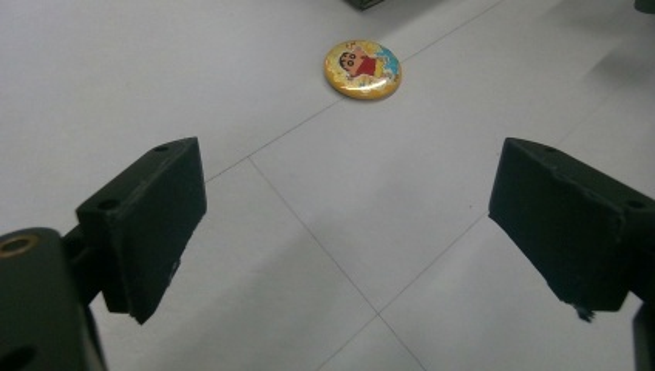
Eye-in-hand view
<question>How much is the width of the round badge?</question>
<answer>Somewhere near 4.2 centimetres.</answer>
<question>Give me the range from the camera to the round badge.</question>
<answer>It's about 18.5 centimetres away.</answer>
